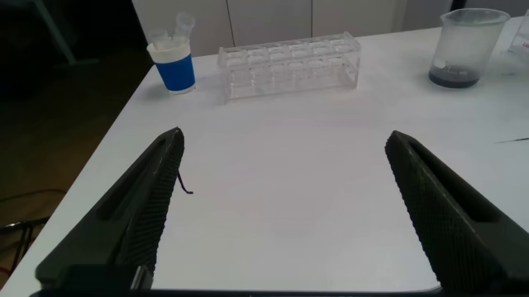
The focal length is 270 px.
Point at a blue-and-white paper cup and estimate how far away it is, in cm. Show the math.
Position in the image: (171, 58)
Edges: (168, 49), (175, 93)
Size in pixels = sqrt((175 - 168)^2 + (93 - 49)^2) = 45 px
True size: about 8.4 cm
Distance = focal length * true size / size in pixels = 270 * 8.4 / 45 = 50.4 cm
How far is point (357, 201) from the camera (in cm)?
29.2
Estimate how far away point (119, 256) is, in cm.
6.6
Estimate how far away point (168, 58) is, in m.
0.48
